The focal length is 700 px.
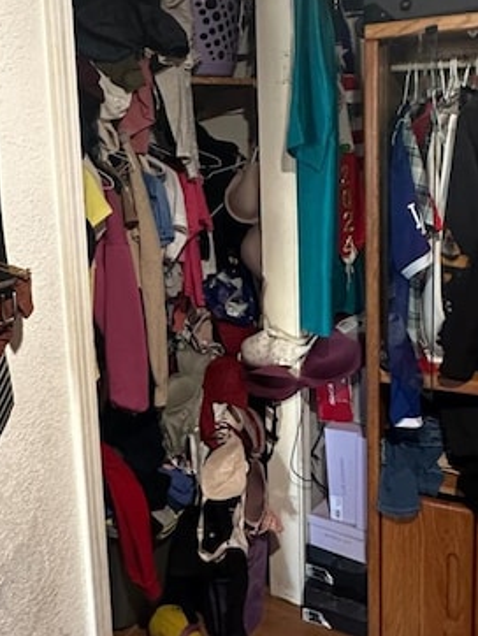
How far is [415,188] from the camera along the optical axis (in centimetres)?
175

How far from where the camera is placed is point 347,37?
1964 millimetres

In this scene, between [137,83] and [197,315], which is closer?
[137,83]

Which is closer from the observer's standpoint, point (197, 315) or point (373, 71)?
point (373, 71)

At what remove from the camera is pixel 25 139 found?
3.47 feet

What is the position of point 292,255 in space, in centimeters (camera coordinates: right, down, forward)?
(16, -19, 204)

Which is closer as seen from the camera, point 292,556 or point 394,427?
point 394,427

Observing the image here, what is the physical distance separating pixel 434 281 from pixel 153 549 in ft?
3.73

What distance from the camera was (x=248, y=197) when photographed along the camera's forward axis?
2.16 meters

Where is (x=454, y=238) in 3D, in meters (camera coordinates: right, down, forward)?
(0.54, -0.21, 1.72)

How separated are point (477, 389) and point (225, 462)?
740 millimetres

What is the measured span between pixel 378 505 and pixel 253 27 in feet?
4.72

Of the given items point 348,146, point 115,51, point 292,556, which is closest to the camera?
point 115,51

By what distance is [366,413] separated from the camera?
2.00 meters

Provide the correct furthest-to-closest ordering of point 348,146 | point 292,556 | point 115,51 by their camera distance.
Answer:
1. point 292,556
2. point 348,146
3. point 115,51

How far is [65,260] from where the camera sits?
1178 millimetres

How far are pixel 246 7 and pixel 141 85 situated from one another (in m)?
0.53

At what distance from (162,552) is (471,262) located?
4.29ft

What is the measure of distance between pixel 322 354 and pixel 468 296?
19.8 inches

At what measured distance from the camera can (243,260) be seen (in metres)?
2.21

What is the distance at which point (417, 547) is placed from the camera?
199 centimetres

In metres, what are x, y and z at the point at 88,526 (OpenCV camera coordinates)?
(-0.27, 0.37, 1.31)

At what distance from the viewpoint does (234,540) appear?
2125mm
